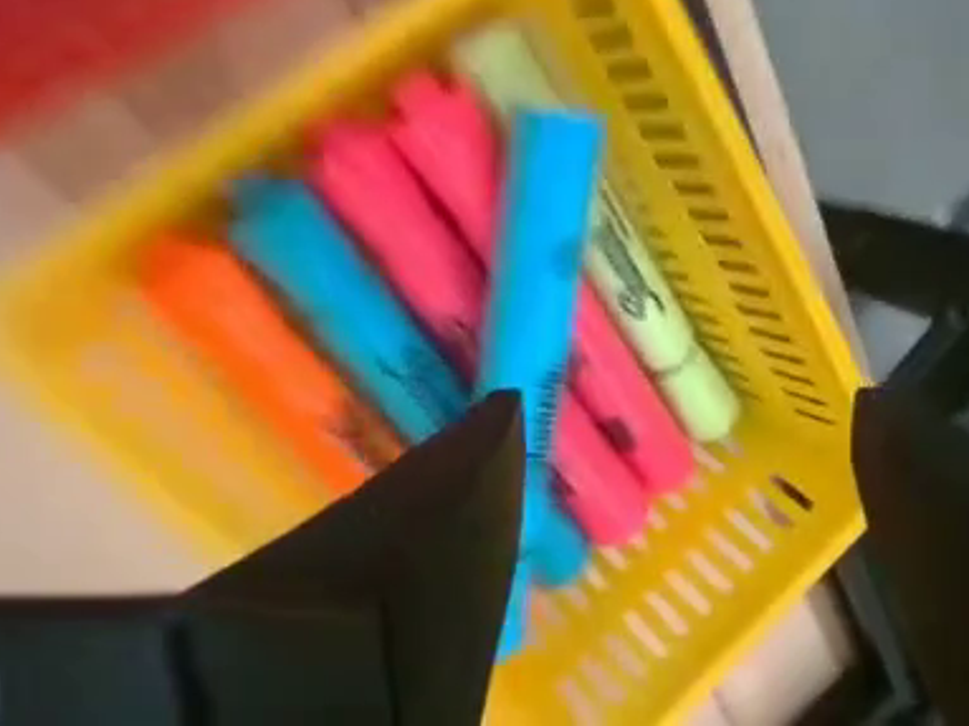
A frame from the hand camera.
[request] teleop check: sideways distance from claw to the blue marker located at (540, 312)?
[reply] 0.024 m left
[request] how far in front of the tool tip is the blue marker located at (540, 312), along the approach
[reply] 0.052 m
